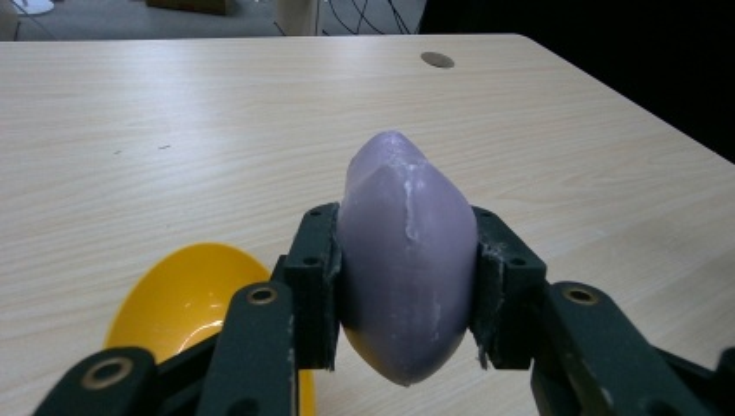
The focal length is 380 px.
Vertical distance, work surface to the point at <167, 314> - 4 cm.
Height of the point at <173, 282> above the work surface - 5 cm.
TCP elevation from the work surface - 13 cm.
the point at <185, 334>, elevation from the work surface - 3 cm.
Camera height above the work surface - 21 cm.
